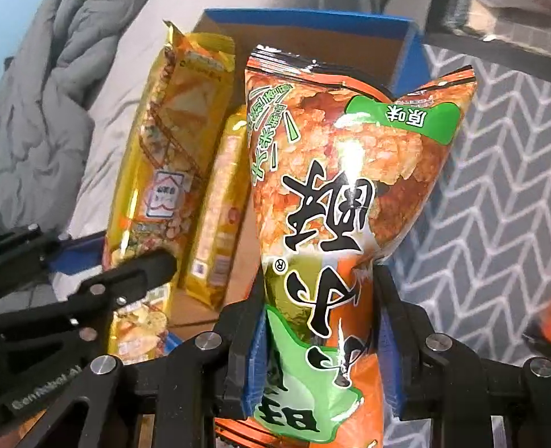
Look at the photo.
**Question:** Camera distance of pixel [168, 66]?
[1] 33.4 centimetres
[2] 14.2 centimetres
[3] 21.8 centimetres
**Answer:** [2]

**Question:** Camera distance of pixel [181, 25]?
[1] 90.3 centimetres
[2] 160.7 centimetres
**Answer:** [1]

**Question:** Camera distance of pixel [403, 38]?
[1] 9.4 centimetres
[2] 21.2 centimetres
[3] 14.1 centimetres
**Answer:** [2]

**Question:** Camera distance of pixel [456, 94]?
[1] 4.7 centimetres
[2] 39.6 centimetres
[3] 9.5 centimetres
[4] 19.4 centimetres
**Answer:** [3]

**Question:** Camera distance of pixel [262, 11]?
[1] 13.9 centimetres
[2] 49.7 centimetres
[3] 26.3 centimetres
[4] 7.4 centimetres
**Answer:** [3]

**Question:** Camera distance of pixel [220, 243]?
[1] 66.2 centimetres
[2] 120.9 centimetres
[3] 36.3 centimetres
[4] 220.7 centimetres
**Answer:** [3]

